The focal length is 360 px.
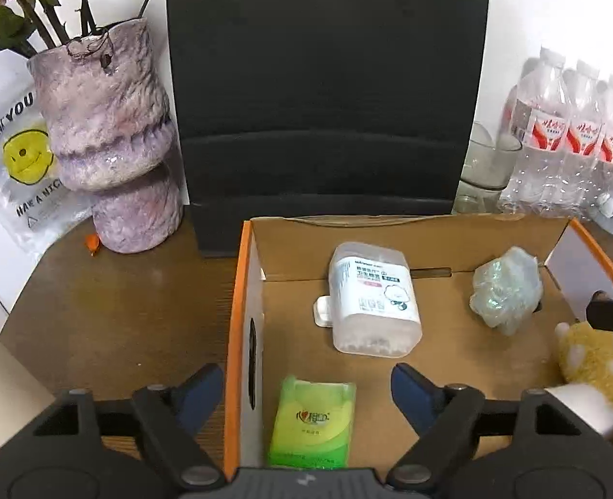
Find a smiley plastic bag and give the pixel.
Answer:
(5, 158)

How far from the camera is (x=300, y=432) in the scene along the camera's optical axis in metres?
0.204

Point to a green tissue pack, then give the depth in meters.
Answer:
(312, 423), 0.208 meters

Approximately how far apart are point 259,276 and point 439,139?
19.6 centimetres

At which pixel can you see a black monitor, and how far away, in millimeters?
(324,85), 268 millimeters

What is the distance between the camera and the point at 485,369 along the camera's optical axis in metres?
0.256

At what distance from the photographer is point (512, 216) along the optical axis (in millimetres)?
302

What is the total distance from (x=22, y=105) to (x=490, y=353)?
53.0 centimetres

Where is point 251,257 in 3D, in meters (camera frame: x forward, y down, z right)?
(0.273, 0.006, -0.042)

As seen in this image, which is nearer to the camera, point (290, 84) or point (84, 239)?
point (290, 84)

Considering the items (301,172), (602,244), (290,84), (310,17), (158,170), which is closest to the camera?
(310,17)

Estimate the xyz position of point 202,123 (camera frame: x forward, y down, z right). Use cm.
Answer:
(28.1, -10.6, -8.6)

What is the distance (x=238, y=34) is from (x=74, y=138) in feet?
0.544

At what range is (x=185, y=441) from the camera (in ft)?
0.220

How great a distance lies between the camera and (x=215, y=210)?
0.333 meters

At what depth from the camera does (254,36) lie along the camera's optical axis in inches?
9.47

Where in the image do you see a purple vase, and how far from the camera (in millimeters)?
[114, 148], 282 millimeters

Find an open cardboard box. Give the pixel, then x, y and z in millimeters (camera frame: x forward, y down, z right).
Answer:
(407, 241), at (312, -8, 89)

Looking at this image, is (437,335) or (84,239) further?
(84,239)

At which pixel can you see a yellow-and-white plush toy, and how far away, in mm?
(600, 372), 189 mm

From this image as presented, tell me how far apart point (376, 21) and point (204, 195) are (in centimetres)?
21.1

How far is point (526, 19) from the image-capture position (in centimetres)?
29.6

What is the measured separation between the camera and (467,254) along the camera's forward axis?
0.325 meters
